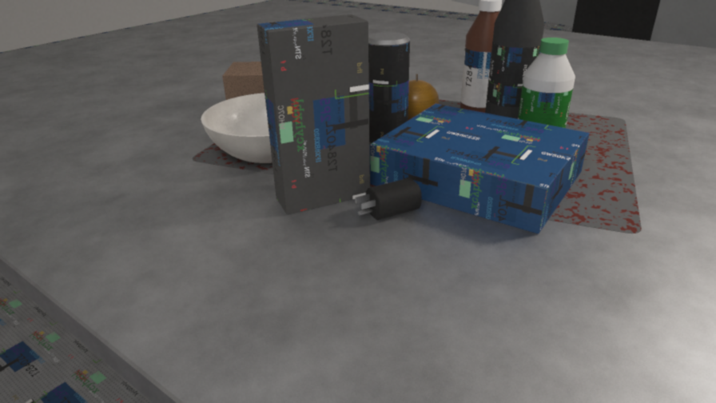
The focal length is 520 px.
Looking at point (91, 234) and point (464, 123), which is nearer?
point (91, 234)

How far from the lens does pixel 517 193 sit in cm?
48.0

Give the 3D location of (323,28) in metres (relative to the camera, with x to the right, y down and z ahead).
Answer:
(-0.030, -0.151, 0.455)

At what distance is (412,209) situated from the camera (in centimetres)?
51.9

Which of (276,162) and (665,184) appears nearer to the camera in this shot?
(276,162)

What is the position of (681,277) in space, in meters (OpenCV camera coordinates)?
(0.265, 0.062, 0.428)

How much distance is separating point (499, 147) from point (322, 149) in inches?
7.27

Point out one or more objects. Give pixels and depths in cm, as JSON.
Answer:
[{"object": "box", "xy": [483, 163], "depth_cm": 50.9}, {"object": "can", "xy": [387, 82], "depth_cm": 61.8}, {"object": "charger", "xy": [391, 199], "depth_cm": 50.1}]

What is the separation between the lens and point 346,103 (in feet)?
1.629

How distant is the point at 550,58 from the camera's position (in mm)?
596

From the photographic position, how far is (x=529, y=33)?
626mm

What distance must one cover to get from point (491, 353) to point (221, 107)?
1.534ft

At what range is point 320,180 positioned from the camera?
523mm

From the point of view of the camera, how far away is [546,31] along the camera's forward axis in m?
1.236

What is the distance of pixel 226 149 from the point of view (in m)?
0.602

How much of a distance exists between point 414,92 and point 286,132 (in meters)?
0.268

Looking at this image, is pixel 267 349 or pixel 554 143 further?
pixel 554 143

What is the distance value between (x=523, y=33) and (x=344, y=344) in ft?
1.467
